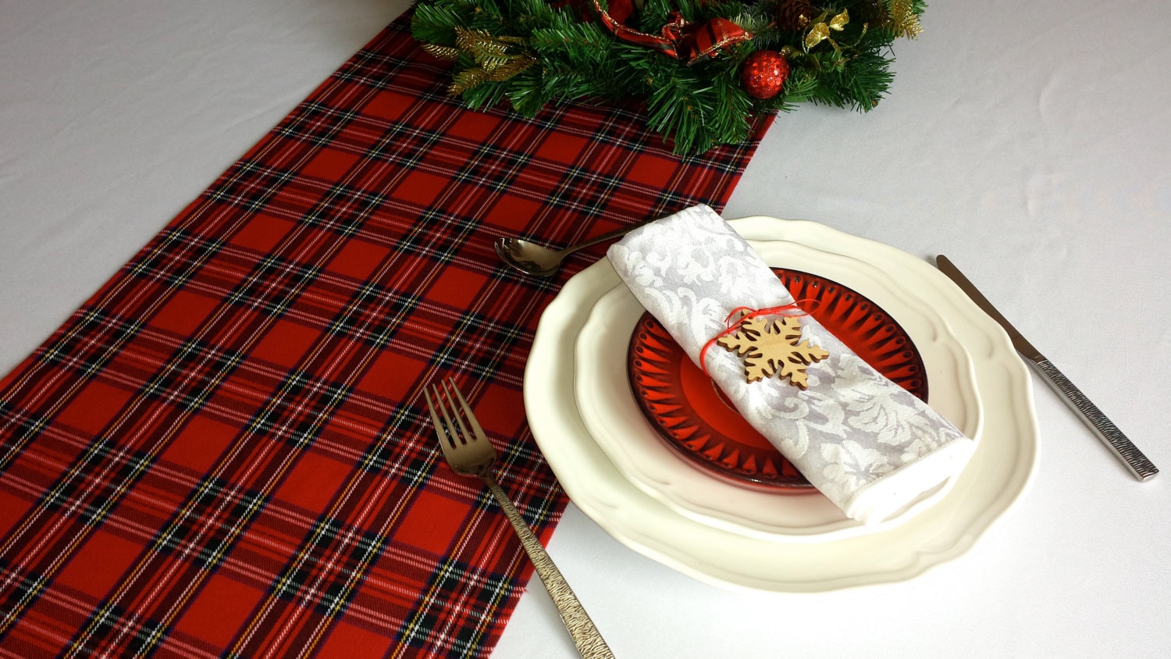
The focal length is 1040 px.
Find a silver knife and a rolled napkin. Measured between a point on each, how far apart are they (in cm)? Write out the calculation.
Silver knife: at (1058, 380), depth ~ 60.8 cm
Rolled napkin: at (793, 417), depth ~ 50.5 cm
Difference in the image plane ~ 17.5 cm
Depth difference = 60.8 - 50.5 = 10.3 cm
Distance = sqrt(difference in the image plane**2 + depth difference**2) = sqrt(17.5**2 + 10.3**2) = 20.3 cm
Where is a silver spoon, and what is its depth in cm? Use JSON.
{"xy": [546, 255], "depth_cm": 70.5}
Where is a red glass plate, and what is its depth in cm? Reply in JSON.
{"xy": [720, 420], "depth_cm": 54.4}
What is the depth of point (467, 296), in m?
0.700
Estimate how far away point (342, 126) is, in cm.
85.1
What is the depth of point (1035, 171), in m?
0.763
